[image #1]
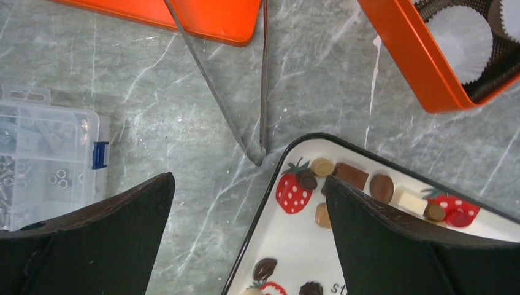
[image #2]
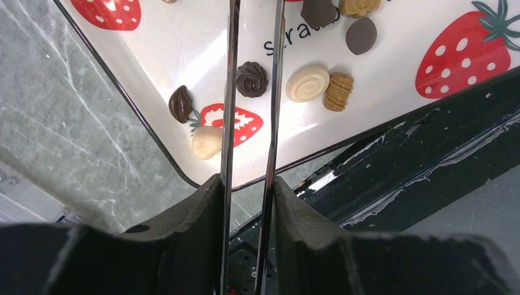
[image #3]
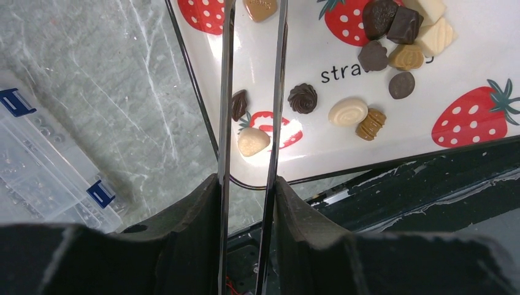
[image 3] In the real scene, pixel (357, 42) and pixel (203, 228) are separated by 0.231 m, point to point.
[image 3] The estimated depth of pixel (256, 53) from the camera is 0.255 m.
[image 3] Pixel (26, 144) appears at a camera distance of 0.256 m.
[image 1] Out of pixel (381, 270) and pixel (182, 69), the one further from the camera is pixel (182, 69).
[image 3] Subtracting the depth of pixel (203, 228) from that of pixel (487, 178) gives 0.207 m.
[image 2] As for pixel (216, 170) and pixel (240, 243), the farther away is pixel (240, 243).
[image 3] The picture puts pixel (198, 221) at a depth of 0.084 m.
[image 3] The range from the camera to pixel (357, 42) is 0.248 m.
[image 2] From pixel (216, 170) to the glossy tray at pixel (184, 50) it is 0.113 m.
